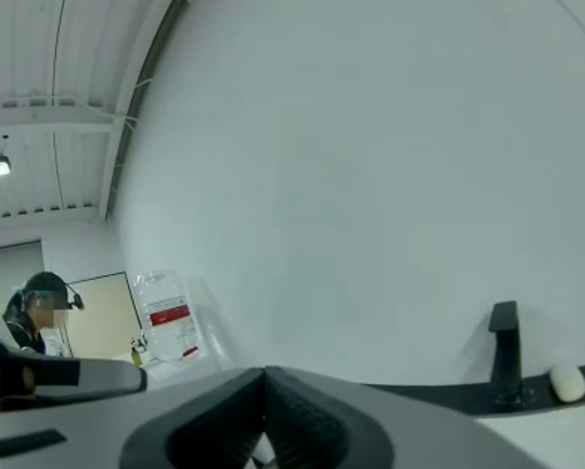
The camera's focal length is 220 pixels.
| farther from lens, point <291, 160> or point <75, 343> | point <75, 343> |
| farther from lens, point <224, 67> or point <185, 288> | point <185, 288> |
| farther from lens, point <352, 262> or point <148, 227> | point <148, 227> |
| depth reading for point <261, 67> (centimeters) | 63.2 |
